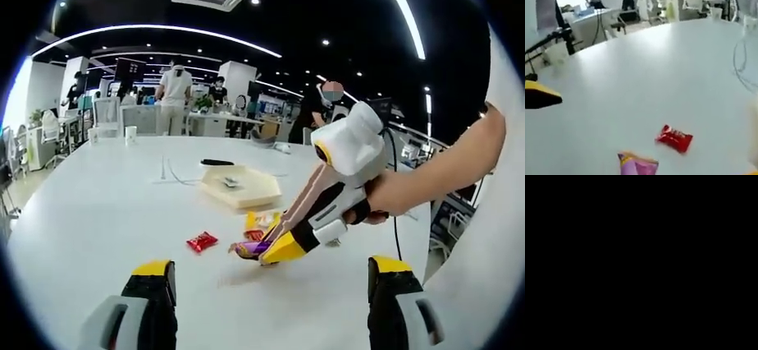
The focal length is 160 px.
point (x=740, y=153) camera range	17.1 cm.
point (x=666, y=8) depth from viewpoint	378.8 cm.
the red sweet wrapper near (x=674, y=138) depth value	20.0 cm.
point (x=741, y=173) camera depth	14.8 cm.
range to point (x=650, y=78)	34.3 cm.
depth reading for point (x=604, y=29)	204.2 cm.
point (x=746, y=85) depth (from camera)	29.1 cm.
